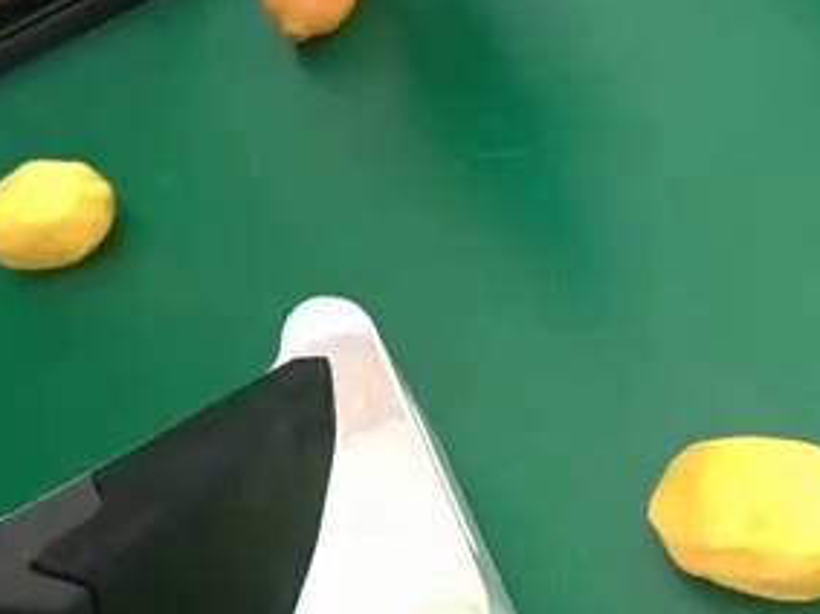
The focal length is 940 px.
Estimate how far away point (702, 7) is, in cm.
45.6
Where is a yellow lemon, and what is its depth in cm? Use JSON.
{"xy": [763, 516], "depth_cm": 27.1}
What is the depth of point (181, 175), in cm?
48.9
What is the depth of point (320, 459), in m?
0.100
